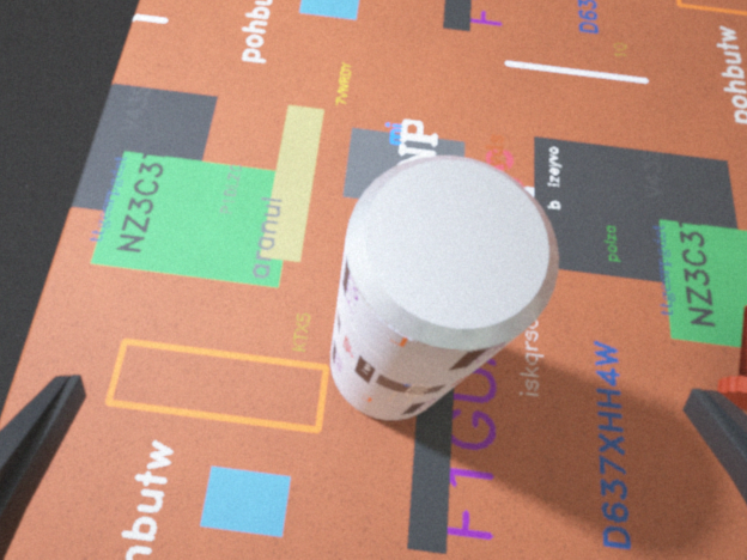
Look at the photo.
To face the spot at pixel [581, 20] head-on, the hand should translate 139 millimetres right and 17 millimetres up.
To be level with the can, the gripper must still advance 44 millimetres.
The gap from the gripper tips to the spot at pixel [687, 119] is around 314 millimetres.
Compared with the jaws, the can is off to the right.
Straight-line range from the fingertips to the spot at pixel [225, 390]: 175 millimetres.
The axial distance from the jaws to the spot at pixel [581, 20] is 304 millimetres.
